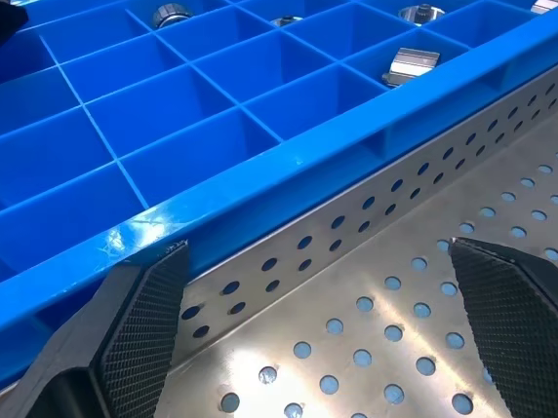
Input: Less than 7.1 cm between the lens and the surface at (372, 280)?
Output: No
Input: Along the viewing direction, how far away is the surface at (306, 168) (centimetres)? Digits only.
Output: 12.8
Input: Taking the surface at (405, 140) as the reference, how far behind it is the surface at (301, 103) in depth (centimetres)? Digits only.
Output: 3.5
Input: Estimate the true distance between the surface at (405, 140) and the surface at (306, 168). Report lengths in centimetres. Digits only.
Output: 5.5
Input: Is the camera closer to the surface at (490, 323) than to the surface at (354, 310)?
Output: Yes
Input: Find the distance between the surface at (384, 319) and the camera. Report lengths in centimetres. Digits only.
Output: 16.2
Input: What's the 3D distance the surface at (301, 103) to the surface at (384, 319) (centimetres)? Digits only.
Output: 10.9
